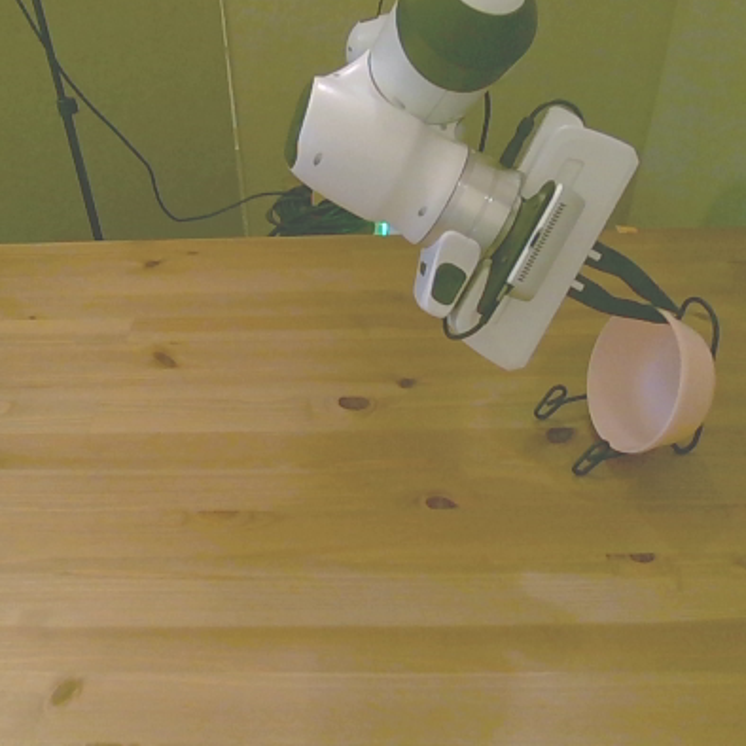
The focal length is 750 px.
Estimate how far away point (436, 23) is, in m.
0.500
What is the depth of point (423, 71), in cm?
53.2
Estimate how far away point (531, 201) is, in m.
0.576
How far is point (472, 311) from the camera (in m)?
0.586
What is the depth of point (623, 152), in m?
0.569
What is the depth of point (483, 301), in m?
0.589
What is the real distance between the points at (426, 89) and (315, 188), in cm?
11.0
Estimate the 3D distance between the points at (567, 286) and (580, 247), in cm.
3.2
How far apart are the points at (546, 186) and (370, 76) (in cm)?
16.2
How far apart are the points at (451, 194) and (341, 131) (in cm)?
9.4
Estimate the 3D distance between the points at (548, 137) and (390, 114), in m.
0.122
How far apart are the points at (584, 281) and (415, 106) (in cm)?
19.1
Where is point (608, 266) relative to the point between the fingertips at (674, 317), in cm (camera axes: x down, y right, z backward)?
-4.1, -6.1, 1.8
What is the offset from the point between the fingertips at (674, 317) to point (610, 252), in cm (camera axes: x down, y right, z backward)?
-5.1, -6.0, 2.0
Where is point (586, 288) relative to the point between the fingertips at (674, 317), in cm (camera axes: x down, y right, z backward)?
-2.3, -7.8, 1.5
